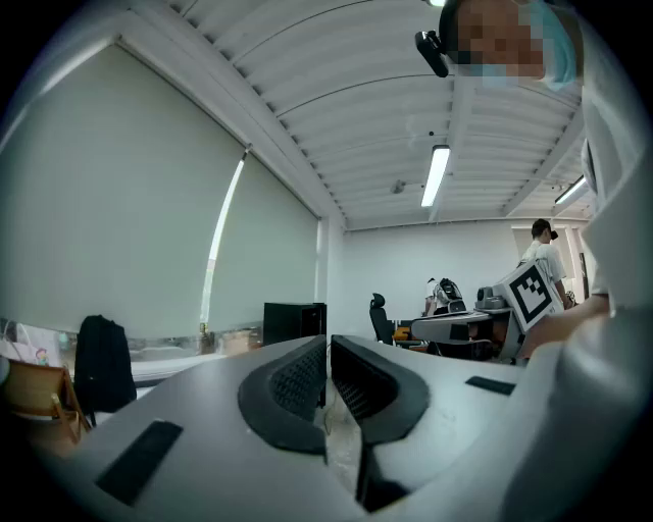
Operator: What's the difference between how far point (295, 290) is and how far point (246, 142) is from the camera?
Robot: By about 2.5 ft.
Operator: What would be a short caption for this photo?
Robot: Fisheye view of a bright workspace
Operator: Point (329, 253) or point (297, 124): which one is nearer the camera?
Robot: Point (297, 124) is the nearer one.
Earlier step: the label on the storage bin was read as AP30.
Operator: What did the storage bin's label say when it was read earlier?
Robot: The storage bin's label was read as AP30.
Operator: Nearer to camera: the desk at pixel (449, 324), or the strip light at pixel (436, 172)?
Robot: The desk, by the look of it.
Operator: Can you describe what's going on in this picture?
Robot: This is a fisheye view of a bright white room with a ribbed ceiling, strip lights and large pale blinds along the left side. Black gripper-like jaws rise in the middle over a grey surface, and a person with a blurred face and a light blue mask leans in at the upper right. Farther back, another person in a white top stands near a desk and a board with a black-and-white square marker.
